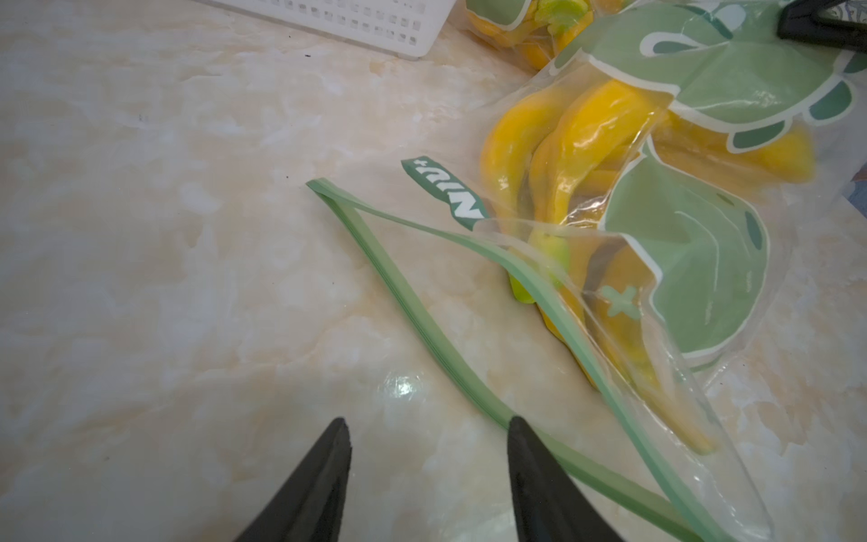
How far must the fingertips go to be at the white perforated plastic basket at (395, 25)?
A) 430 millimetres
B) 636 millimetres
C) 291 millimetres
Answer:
C
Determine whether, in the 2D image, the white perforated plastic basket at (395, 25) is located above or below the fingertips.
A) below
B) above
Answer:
B
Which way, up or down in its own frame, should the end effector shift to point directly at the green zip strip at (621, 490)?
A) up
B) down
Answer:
B
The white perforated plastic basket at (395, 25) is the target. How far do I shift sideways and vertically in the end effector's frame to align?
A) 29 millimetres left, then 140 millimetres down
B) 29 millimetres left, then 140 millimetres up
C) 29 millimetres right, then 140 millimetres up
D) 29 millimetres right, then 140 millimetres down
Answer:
B
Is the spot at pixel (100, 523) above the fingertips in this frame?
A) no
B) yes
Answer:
A
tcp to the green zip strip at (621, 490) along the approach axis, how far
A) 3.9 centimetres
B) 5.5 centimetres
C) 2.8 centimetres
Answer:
C
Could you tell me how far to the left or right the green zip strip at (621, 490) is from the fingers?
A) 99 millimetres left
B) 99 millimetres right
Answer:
B
